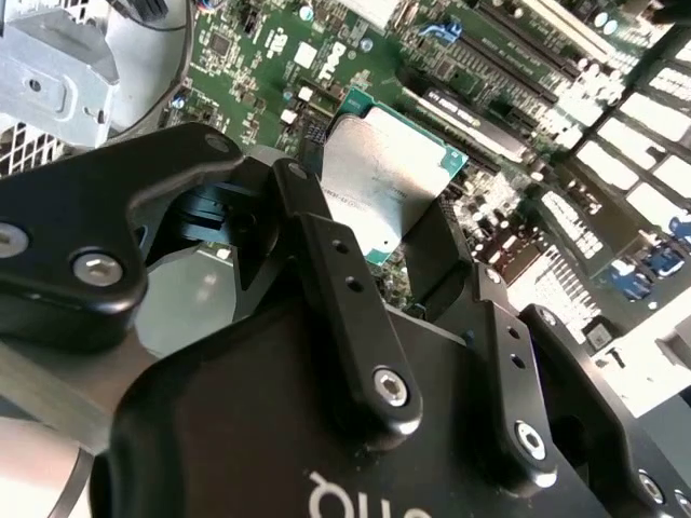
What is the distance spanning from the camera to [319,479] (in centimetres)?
5.7

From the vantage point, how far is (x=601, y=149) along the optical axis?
30.8 cm

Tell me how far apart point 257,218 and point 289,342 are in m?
0.047

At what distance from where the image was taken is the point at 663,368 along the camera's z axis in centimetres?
51.2

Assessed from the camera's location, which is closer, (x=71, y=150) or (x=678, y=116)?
(x=678, y=116)

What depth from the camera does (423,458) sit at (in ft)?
0.222

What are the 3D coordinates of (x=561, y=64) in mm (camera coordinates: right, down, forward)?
(149, -132, 289)

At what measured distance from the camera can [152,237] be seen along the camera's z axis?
0.300ft

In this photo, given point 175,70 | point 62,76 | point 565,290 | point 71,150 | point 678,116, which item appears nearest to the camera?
point 62,76

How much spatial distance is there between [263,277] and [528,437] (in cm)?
6.4

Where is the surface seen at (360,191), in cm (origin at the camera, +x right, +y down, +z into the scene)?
(0.6, -2.3, 15.2)

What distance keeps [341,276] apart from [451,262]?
0.063 metres

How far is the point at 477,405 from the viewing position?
0.269ft

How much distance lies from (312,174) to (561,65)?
0.258 metres

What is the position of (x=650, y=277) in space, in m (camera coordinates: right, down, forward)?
(0.183, 0.012, 0.252)

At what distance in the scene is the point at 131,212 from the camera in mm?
76

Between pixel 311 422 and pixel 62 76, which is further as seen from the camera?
pixel 62 76

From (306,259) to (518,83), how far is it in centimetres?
27.5

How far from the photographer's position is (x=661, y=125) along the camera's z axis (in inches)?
10.64

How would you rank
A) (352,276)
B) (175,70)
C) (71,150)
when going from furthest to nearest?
(71,150) → (175,70) → (352,276)

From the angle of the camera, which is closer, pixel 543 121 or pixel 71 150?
pixel 543 121

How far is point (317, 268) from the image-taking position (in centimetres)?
8.2

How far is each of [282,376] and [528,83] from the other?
0.992 ft
